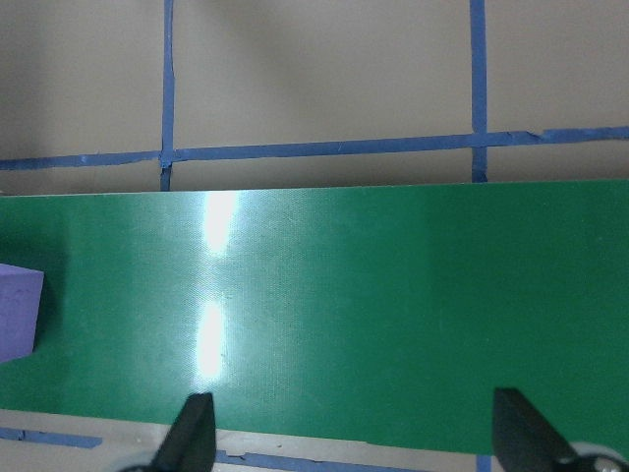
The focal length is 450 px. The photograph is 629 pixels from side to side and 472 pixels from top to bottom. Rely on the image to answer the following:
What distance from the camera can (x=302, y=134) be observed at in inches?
13.91

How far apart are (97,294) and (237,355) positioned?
4.22 inches

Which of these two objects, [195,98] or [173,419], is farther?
[195,98]

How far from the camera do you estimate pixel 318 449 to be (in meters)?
0.344

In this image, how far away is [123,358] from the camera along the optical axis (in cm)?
30.1

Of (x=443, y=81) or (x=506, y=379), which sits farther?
(x=443, y=81)

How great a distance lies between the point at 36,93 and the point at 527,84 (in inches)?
16.21

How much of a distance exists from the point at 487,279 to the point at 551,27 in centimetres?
19.3

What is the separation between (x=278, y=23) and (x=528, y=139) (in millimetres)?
209

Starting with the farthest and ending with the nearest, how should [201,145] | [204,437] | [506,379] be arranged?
[201,145]
[506,379]
[204,437]

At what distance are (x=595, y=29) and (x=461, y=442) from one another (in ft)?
0.933

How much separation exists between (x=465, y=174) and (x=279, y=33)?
0.596 ft

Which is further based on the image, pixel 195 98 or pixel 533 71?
pixel 195 98

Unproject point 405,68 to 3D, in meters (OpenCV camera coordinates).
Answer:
(0.064, -0.124, 0.337)

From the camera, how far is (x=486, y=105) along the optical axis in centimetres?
32.4

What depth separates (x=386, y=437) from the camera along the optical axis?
260 millimetres

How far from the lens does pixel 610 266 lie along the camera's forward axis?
24.2 centimetres

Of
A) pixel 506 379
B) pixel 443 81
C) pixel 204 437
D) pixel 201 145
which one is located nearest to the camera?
pixel 204 437

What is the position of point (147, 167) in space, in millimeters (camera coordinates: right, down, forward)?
(-144, -57, 382)

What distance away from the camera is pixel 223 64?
37.0cm

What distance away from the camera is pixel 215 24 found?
1.220ft

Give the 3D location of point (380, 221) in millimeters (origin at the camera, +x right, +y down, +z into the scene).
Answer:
(37, -8, 269)

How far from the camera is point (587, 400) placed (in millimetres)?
240
